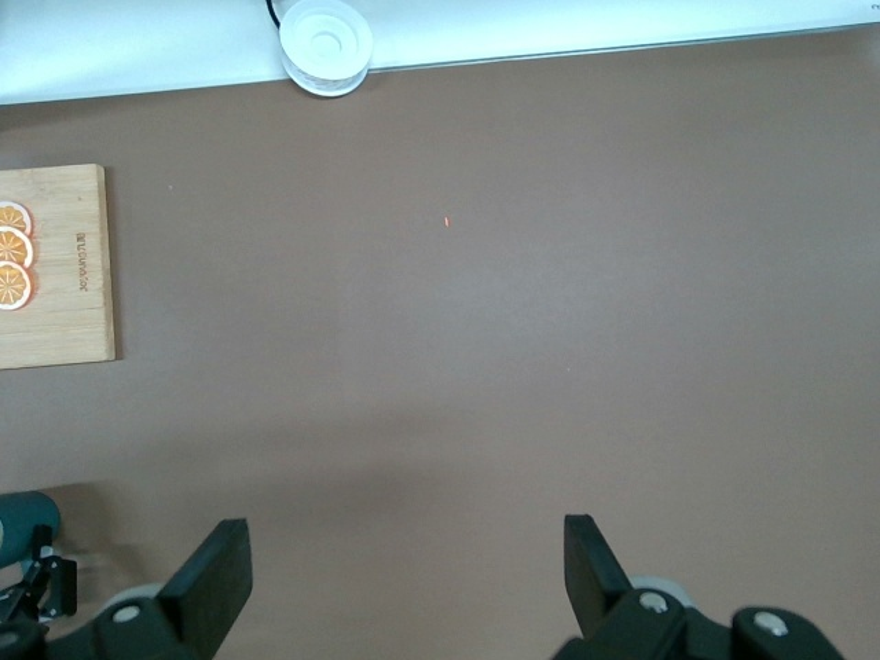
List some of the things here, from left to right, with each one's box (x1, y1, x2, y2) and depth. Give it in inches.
1. wooden cutting board: [0, 165, 114, 368]; 24.4 in
2. orange slice: [0, 261, 32, 311]; 24.4 in
3. orange slice: [0, 227, 33, 268]; 24.4 in
4. orange slice: [0, 201, 32, 236]; 24.4 in

